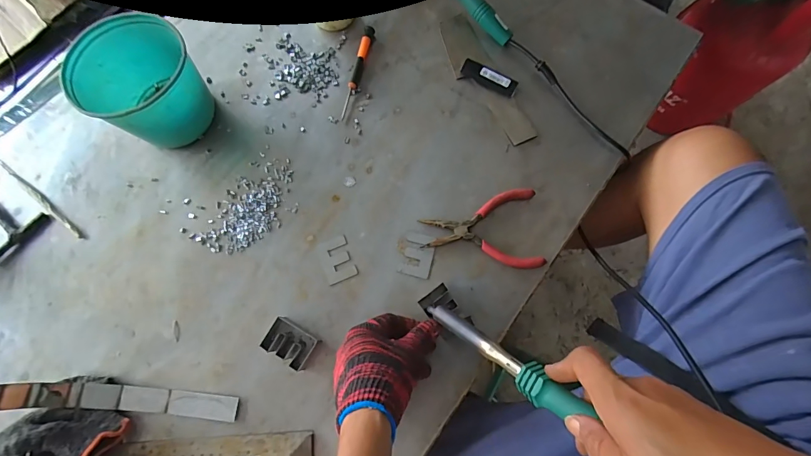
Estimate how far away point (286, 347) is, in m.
0.433
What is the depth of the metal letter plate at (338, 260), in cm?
48.2
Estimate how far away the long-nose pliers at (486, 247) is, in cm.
48.7
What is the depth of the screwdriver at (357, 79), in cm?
54.4
